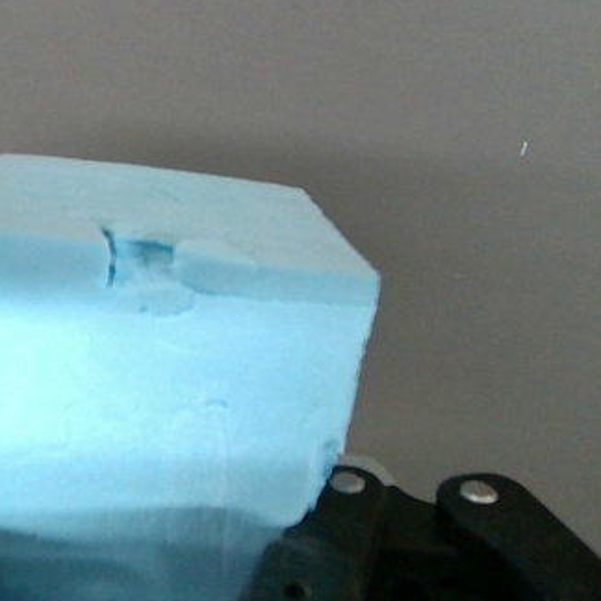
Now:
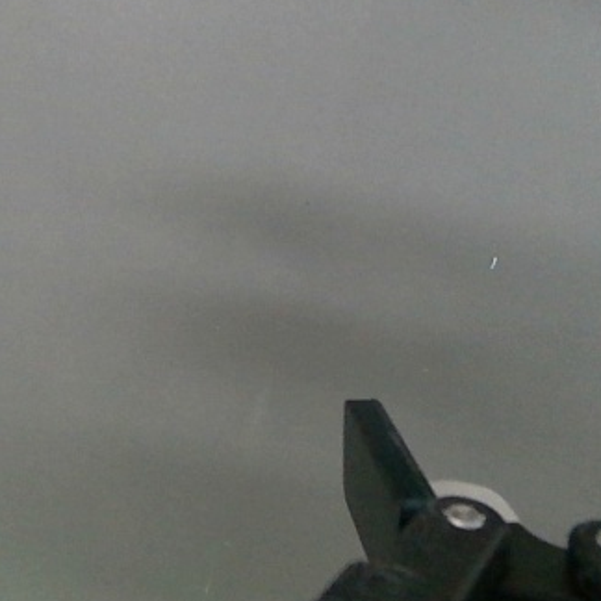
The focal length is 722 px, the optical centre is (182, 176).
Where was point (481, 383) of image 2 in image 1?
[515, 279]
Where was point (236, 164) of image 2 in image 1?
[234, 63]
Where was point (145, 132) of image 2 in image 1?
[124, 36]
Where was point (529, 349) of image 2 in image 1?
[563, 237]
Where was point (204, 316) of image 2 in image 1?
hidden
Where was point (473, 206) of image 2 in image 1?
[500, 86]
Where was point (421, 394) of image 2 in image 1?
[454, 300]
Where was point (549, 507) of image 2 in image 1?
[588, 400]
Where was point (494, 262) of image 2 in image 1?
[524, 146]
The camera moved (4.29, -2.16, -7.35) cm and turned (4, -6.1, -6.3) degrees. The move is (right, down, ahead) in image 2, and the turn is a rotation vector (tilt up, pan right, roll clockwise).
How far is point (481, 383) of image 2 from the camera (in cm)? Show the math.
In image 1: (515, 279)
Lens distortion: small
With the camera's turn undone = (515, 279) rotated by (-4, 6.1, 6.3) degrees = (602, 382)
Shift in x = 602 - 481 = 121 px
Pixels from centre = 602 - 182 = 420 px
Depth = (focal length * move right - pixels from centre * move ahead) / shift = (722 * 4.29 - 420 * (-7.35)) / 121 = (3097.38 - (-3087)) / 121 = 6184.38 / 121 = 51.1 cm
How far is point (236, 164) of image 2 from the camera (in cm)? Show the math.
In image 1: (234, 63)
Lens distortion: small
With the camera's turn undone = (234, 63) rotated by (-4, 6.1, 6.3) degrees = (321, 124)
Shift in x = 321 - 236 = 85 px
Pixels from centre = 321 - 182 = 139 px
Depth = (focal length * move right - pixels from centre * move ahead) / shift = (722 * 4.29 - 139 * (-7.35)) / 85 = (3097.38 - (-1021.65)) / 85 = 4119.03 / 85 = 48.5 cm
